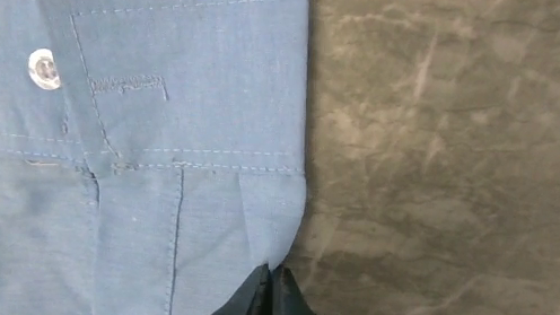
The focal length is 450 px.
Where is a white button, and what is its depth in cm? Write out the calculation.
Position in the image: (42, 67)
Edge pixels: (36, 49), (48, 89)
Size in the image = sqrt((48 - 36)^2 + (89 - 49)^2) = 42 px
Real size: about 1.2 cm
Distance from the camera = focal length * real size / size in the image = 450 * 1.2 / 42 = 12.9 cm
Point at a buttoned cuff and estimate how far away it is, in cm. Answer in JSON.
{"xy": [180, 54], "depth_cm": 13.0}
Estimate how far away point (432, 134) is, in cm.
12.7
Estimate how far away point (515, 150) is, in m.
0.125
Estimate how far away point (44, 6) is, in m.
0.132
